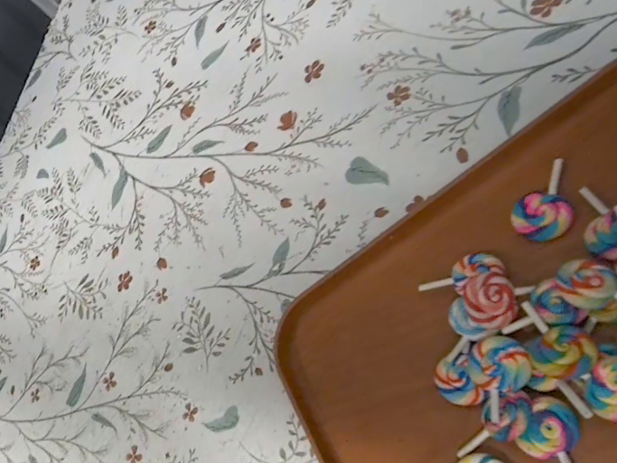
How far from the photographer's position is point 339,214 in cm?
42.0

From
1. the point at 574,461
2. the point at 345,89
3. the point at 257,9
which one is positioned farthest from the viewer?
the point at 257,9

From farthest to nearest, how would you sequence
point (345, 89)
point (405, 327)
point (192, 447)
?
point (345, 89)
point (192, 447)
point (405, 327)

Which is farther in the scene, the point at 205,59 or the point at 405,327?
the point at 205,59

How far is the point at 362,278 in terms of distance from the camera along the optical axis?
391mm

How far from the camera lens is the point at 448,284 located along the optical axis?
367 millimetres

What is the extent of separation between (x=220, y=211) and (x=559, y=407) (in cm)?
25.3

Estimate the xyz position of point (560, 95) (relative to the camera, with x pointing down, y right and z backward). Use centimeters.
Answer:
(-6.8, 13.1, -38.8)

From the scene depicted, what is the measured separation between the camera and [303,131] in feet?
1.513

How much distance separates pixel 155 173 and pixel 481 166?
0.869ft

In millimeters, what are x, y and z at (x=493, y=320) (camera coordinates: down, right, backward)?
(43, 89, -342)

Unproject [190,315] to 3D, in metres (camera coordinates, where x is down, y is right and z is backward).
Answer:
(0.058, -0.090, -0.443)

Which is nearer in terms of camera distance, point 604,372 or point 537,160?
point 604,372

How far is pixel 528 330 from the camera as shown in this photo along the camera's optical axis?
340mm

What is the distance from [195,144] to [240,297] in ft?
0.472

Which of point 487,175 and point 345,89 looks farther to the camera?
point 345,89

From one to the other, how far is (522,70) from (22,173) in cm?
47.7

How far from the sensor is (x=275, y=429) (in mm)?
379

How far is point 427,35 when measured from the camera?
0.444m

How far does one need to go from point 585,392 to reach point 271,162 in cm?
24.3

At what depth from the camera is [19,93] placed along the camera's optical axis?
0.731 m

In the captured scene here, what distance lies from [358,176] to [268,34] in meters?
0.161

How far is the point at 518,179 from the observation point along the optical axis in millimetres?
375
